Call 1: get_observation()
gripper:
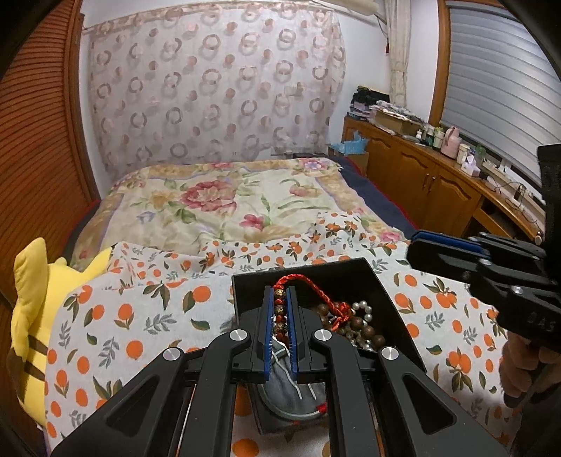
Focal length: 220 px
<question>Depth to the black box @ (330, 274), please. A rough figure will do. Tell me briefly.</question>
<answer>8 in.</answer>
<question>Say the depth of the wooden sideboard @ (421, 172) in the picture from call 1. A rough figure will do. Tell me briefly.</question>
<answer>Approximately 48 in.</answer>
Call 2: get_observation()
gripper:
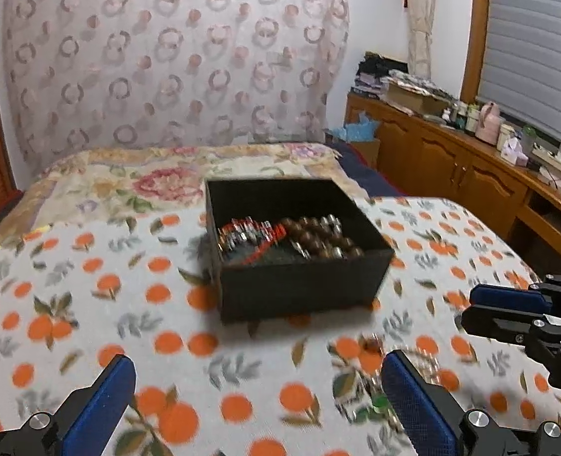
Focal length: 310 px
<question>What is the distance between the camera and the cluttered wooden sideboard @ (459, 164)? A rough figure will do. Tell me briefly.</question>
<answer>Looks like 54 in.</answer>
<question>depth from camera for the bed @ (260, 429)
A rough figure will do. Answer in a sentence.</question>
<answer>The bed @ (260, 429) sits about 6 in away.</answer>
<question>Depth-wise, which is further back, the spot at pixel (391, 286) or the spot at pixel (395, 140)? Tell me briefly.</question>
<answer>The spot at pixel (395, 140), I'd say.</answer>
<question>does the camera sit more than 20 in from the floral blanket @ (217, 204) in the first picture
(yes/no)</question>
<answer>yes</answer>
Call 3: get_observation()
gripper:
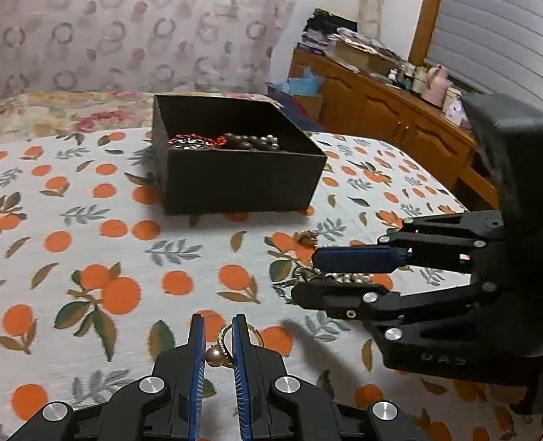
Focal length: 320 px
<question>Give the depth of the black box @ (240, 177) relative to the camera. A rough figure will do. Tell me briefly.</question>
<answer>Roughly 9 in from the viewpoint.</answer>
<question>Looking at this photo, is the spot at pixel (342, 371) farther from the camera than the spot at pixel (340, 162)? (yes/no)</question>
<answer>no</answer>
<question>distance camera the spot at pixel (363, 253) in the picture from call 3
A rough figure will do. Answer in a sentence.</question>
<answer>The depth is 7 in.</answer>
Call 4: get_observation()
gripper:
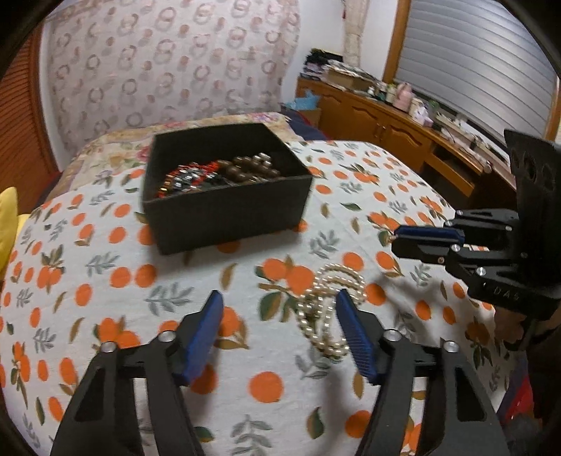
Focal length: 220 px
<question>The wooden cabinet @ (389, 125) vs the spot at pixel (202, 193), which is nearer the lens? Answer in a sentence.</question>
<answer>The spot at pixel (202, 193) is closer.</answer>
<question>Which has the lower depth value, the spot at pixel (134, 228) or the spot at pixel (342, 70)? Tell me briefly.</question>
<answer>Closer: the spot at pixel (134, 228)</answer>
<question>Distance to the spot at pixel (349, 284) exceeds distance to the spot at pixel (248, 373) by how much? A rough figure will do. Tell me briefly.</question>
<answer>2 in.</answer>
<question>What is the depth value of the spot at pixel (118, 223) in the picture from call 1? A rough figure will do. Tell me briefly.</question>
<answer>About 26 in.</answer>
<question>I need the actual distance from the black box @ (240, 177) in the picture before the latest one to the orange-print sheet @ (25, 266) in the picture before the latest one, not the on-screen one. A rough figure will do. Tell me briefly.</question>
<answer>About 7 in, straight-line.</answer>
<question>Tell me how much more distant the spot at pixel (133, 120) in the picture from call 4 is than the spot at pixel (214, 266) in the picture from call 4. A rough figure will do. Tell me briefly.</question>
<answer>47 in, approximately.</answer>
